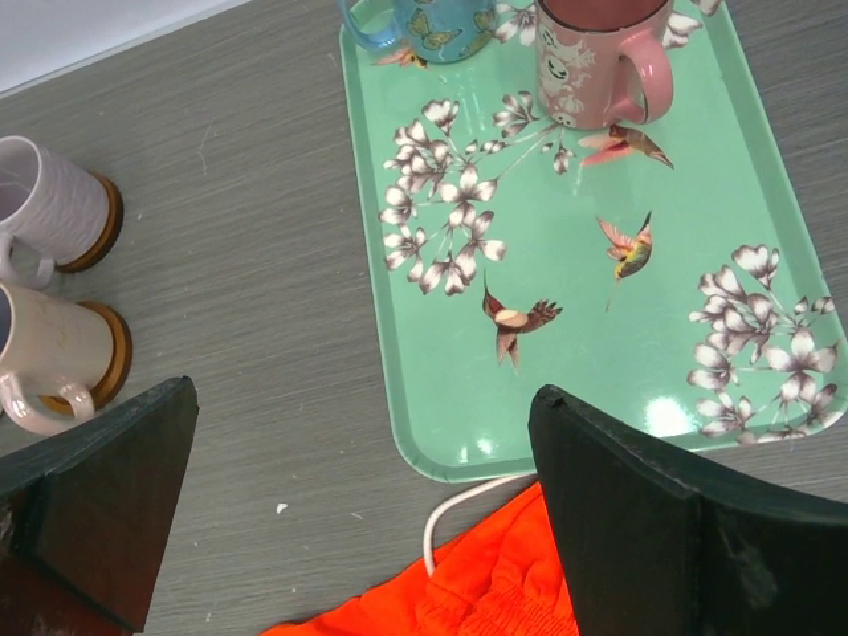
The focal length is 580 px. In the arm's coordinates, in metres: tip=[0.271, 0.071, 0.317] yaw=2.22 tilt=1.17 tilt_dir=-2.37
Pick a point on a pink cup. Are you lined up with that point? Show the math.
Pink cup: pixel (606, 80)
Spot straight below the gripper: (483, 455)
Offset right in the picture ≈ 0.107 m
Offset up in the picture ≈ 0.244 m
Picture right, in the arm's axes = (cos(yaw), sin(yaw)) = (cos(2.22), sin(2.22)) = (-0.605, 0.797)
Picture up, in the arm's axes = (-sin(yaw), cos(yaw)) = (-0.797, -0.605)
Move = offset right × picture right + offset up × picture up = 0.107 × (-0.605, 0.797) + 0.244 × (-0.797, -0.605) = (-0.259, -0.062) m
Target = tip + move = (0.271, 0.071) + (-0.259, -0.062) = (0.012, 0.009) m
Length of the move = √((-0.259)² + (-0.062)²) = 0.266 m
Lined up (within 0.02 m)? 0.266 ≥ 0.02, so no
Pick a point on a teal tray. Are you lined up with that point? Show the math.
Teal tray: pixel (710, 358)
Spot straight below the gripper: (483, 455)
Offset right in the picture ≈ 0.161 m
Offset up in the picture ≈ 0.062 m
Picture right, in the arm's axes = (cos(yaw), sin(yaw)) = (cos(2.22), sin(2.22)) = (-0.605, 0.797)
Picture up, in the arm's axes = (-sin(yaw), cos(yaw)) = (-0.797, -0.605)
Move = offset right × picture right + offset up × picture up = 0.161 × (-0.605, 0.797) + 0.062 × (-0.797, -0.605) = (-0.147, 0.091) m
Target = tip + move = (0.271, 0.071) + (-0.147, 0.091) = (0.124, 0.162) m
Length of the move = √((-0.147)² + 0.091²) = 0.173 m
Lined up (within 0.02 m)? 0.173 ≥ 0.02, so no
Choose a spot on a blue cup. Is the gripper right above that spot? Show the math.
Blue cup: pixel (445, 27)
Spot straight below the gripper: (483, 455)
Offset right in the picture ≈ -0.002 m
Offset up in the picture ≈ 0.336 m
Picture right, in the arm's axes = (cos(yaw), sin(yaw)) = (cos(2.22), sin(2.22)) = (-0.605, 0.797)
Picture up, in the arm's axes = (-sin(yaw), cos(yaw)) = (-0.797, -0.605)
Move = offset right × picture right + offset up × picture up = -0.002 × (-0.605, 0.797) + 0.336 × (-0.797, -0.605) = (-0.267, -0.205) m
Target = tip + move = (0.271, 0.071) + (-0.267, -0.205) = (0.004, -0.134) m
Length of the move = √((-0.267)² + (-0.205)²) = 0.337 m
Lined up (within 0.02 m)? 0.337 ≥ 0.02, so no
